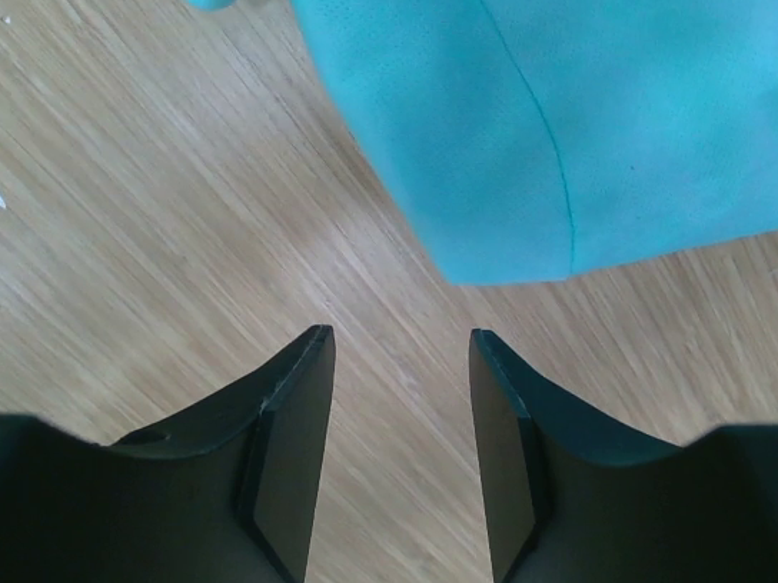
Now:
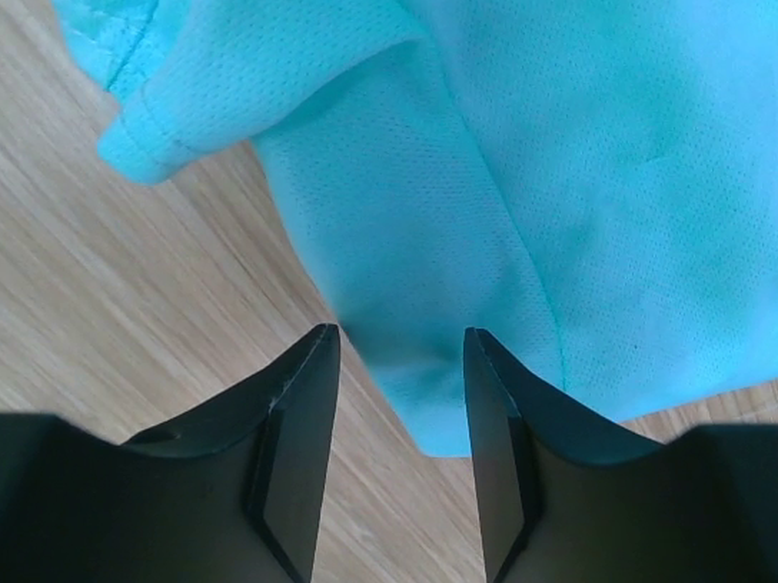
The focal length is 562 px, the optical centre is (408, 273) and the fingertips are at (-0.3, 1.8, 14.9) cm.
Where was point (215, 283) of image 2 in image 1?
[270, 134]
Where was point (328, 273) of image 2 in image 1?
[351, 100]
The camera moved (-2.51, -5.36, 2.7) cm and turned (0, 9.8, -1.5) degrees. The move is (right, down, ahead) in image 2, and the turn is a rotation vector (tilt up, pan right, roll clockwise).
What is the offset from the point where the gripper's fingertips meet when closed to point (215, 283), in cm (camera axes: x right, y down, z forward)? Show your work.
Match in image 1: (270, 134)
Lens distortion: small
With the camera's turn undone = (270, 134) rotated by (0, -9.8, 1.5) degrees = (167, 121)
Shift in y = 121 - 283 = -162 px
Pixels from centre = 121 - 273 = -152 px
Depth = (focal length × move down - pixels from centre × move ahead) / shift = (562 × (-5.36) - (-152) × 2.7) / (-162) = (-3012.32 - (-410.4)) / (-162) = -2601.92 / (-162) = 16.1 cm
Right of the camera = (x - centre x) × depth / focal length = (215 - 408) × 16.1 / 562 = -5.5 cm
Down from the camera = (y - centre y) × depth / focal length = (283 - 273) × 16.1 / 562 = 0.3 cm
Offset = (right, down, depth) - fingertips = (-5.5, 0.3, 16.1) - (-0.3, 1.8, 14.9) = (-5.2, -1.5, 1.2) cm
Would the fingertips close on that exact spot? no
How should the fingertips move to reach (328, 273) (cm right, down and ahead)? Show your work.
Match in image 1: (351, 100)
Lens distortion: small
With the camera's turn undone = (351, 100) rotated by (0, -9.8, 1.5) degrees = (256, 92)
Shift in y = 92 - 273 = -181 px
Pixels from centre = 92 - 273 = -181 px
Depth = (focal length × move down - pixels from centre × move ahead) / shift = (562 × (-5.36) - (-181) × 2.7) / (-181) = (-3012.32 - (-488.7)) / (-181) = -2523.62 / (-181) = 13.9 cm
Right of the camera = (x - centre x) × depth / focal length = (328 - 408) × 13.9 / 562 = -2.0 cm
Down from the camera = (y - centre y) × depth / focal length = (273 - 273) × 13.9 / 562 = 0.0 cm
Offset = (right, down, depth) - fingertips = (-2.0, 0.0, 13.9) - (-0.3, 1.8, 14.9) = (-1.7, -1.8, -1.0) cm
Would the fingertips close on that exact spot? no
